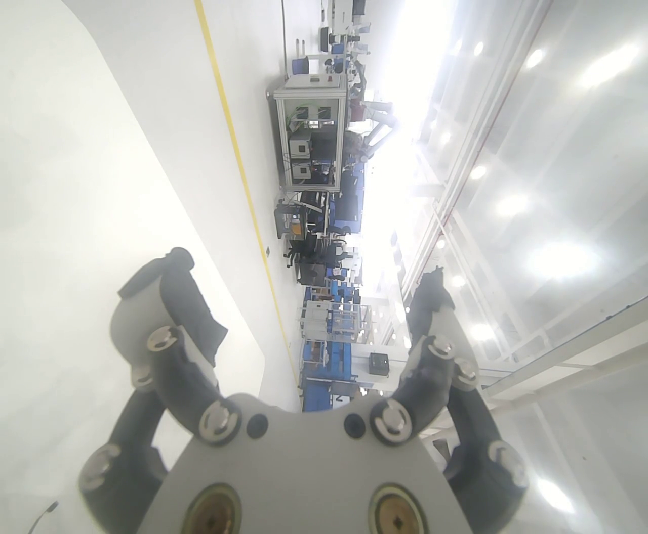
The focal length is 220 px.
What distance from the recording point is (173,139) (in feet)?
4.102

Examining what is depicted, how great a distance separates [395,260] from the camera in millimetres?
7296

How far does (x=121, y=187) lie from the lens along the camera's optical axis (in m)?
0.308

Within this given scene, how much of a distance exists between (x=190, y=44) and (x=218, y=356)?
173.6 cm

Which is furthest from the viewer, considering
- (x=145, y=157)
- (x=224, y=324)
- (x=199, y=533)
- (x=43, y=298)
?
(x=224, y=324)

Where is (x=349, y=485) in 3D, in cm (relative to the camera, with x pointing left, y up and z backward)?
(-0.9, -5.3, -5.4)

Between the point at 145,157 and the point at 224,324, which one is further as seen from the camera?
the point at 224,324

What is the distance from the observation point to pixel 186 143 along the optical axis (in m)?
1.351

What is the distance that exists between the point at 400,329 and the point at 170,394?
707.7 cm

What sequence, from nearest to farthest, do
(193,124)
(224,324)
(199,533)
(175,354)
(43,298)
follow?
(199,533) → (175,354) → (43,298) → (224,324) → (193,124)

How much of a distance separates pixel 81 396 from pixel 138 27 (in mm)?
1500

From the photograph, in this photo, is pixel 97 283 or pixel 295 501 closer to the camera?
pixel 295 501

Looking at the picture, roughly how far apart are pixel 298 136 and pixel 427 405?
332.0cm

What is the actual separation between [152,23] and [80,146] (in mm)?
1362

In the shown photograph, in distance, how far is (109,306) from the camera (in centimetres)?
29.0

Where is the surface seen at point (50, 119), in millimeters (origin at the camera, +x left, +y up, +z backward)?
(267, 149, -231)

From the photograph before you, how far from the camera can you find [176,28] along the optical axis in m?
1.194

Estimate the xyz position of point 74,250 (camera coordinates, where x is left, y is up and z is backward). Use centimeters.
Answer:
(26.6, 1.6, -25.3)

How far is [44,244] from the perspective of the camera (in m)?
0.227

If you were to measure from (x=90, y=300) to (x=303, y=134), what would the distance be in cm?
316.8

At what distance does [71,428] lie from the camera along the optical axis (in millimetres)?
246

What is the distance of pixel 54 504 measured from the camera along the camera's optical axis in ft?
0.750

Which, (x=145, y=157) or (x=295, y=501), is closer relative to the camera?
(x=295, y=501)
